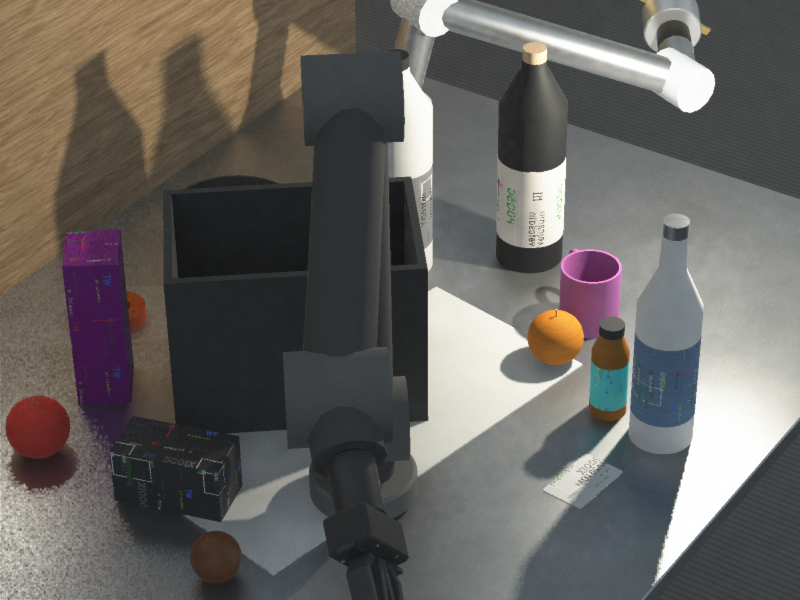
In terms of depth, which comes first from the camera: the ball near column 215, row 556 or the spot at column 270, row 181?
ball near column 215, row 556
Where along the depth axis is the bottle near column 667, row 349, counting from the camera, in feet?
8.2
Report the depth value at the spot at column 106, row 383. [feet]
8.7
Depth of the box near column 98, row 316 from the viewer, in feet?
8.5
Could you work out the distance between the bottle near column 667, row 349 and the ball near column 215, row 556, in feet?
1.8
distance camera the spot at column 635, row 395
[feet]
8.4
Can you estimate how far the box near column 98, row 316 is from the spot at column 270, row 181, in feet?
1.5
